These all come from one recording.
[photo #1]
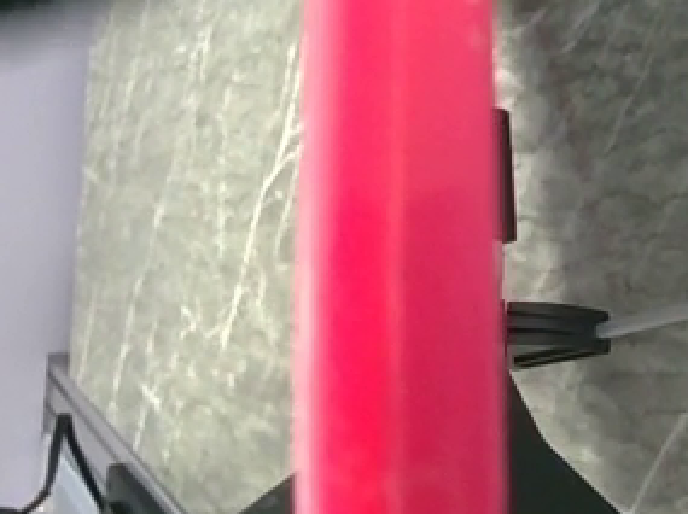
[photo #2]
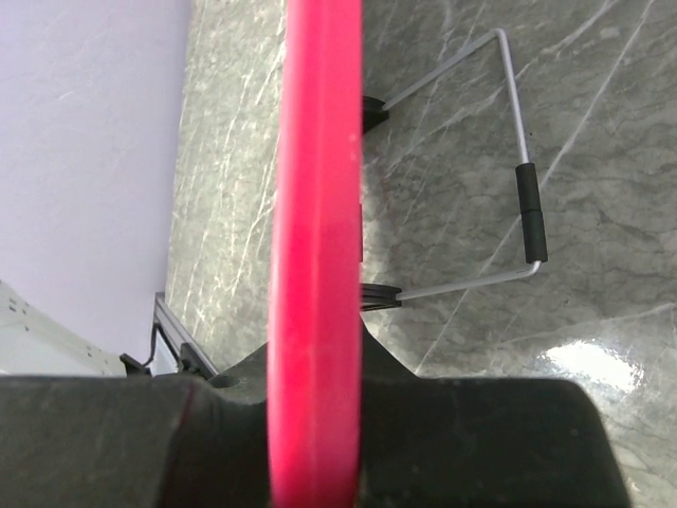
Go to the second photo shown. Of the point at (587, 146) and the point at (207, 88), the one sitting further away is the point at (207, 88).
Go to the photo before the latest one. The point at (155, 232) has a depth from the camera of 66.6 cm.
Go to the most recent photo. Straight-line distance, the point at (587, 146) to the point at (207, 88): 57.4 cm.
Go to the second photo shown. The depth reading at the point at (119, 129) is 71.7 cm.
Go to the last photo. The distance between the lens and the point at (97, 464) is 2.9 cm.
